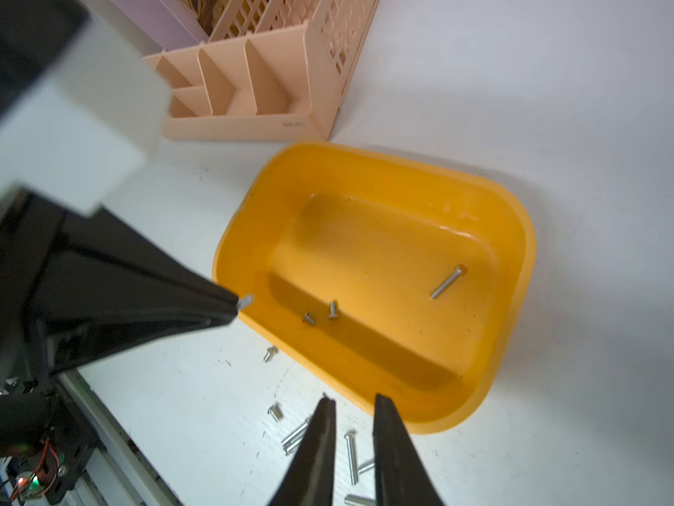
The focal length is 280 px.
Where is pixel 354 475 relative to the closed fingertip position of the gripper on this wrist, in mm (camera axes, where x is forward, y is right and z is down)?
(128, 9, 112)

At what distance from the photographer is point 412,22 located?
0.368 meters

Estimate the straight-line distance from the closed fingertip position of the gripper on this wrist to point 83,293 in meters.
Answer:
0.102

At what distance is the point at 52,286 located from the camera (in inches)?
3.84

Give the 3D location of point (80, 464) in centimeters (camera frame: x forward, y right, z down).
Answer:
(32.2, -28.0, 21.5)

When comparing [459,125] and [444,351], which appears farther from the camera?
[459,125]

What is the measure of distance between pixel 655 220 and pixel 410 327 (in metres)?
0.197

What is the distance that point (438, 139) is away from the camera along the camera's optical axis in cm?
29.5

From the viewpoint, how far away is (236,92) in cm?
41.3

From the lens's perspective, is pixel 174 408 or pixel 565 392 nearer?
pixel 565 392

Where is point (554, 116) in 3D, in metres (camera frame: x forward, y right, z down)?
(0.256, 0.204, -0.119)

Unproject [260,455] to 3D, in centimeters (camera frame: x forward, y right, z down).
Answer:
(25.7, -6.8, 16.9)

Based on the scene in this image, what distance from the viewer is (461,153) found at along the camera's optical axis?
0.280 m

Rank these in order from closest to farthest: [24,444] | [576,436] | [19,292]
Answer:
[19,292] → [576,436] → [24,444]

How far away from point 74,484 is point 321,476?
1.406 ft

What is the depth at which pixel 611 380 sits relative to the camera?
0.184 meters

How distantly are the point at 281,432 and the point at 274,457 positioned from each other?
1.8cm

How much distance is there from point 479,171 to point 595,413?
19.5 centimetres

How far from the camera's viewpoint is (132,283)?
4.63 inches

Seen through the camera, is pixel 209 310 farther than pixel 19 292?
Yes

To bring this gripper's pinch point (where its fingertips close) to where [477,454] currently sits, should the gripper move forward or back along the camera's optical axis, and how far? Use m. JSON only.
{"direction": "forward", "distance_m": 0.103}

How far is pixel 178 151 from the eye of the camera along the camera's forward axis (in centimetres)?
47.0

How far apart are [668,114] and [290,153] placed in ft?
1.064

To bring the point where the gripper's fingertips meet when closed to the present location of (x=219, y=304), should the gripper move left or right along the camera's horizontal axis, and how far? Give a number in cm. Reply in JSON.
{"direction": "left", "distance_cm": 6.4}

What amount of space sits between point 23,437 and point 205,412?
0.233 meters

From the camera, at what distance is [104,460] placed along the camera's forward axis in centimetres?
32.1

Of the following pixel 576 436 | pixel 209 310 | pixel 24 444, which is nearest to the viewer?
pixel 209 310
